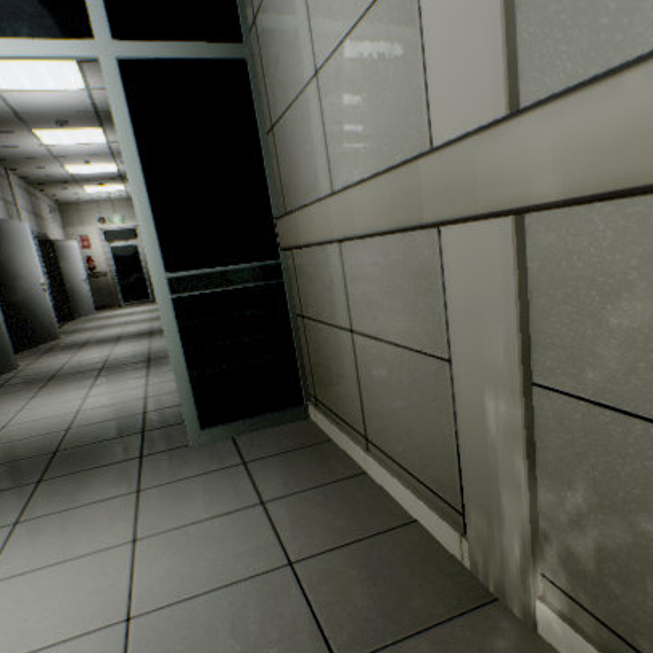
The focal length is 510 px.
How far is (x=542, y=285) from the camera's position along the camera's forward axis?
3.33ft

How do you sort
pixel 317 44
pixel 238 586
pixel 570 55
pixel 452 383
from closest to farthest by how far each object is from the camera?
pixel 570 55 → pixel 452 383 → pixel 238 586 → pixel 317 44

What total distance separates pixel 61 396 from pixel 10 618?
358 cm

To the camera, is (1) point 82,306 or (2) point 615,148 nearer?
(2) point 615,148

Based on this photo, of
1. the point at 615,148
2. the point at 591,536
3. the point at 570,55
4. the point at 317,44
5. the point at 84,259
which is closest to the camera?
the point at 615,148

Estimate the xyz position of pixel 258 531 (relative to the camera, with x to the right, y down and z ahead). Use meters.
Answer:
(-0.25, 0.78, 1.91)

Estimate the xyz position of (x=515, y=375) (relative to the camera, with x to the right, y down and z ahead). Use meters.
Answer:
(0.42, 0.11, 1.10)

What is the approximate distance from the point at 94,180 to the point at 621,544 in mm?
14824

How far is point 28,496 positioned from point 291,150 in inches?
83.6

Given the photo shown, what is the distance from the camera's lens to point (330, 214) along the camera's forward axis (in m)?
2.04

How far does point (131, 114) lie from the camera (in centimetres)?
279

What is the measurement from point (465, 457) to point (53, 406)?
13.7 feet

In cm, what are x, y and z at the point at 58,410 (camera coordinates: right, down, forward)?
(-215, 71, 437)

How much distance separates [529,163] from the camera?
93 cm

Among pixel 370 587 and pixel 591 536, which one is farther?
pixel 370 587

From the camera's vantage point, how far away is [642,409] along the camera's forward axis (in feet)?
2.67

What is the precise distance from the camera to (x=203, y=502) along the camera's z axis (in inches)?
88.0

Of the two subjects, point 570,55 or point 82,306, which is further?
point 82,306

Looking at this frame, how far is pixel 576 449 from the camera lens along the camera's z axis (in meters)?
0.98

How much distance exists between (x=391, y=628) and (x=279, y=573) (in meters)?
0.47

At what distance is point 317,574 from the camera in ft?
5.16

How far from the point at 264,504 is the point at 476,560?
1004 mm

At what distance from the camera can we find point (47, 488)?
8.87 ft
